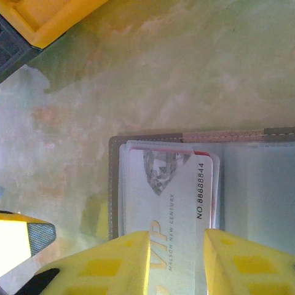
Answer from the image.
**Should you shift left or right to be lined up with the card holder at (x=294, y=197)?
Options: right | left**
right

